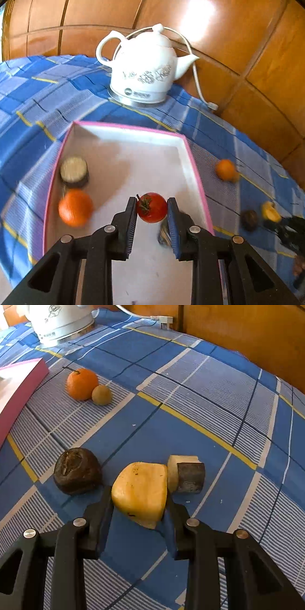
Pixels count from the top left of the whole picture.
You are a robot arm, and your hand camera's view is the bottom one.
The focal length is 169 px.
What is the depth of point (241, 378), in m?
0.213
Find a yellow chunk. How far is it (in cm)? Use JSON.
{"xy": [140, 493], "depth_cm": 10.0}
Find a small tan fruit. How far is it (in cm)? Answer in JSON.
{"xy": [101, 394], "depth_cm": 18.4}
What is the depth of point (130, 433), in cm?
17.7
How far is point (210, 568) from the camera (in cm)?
4.7
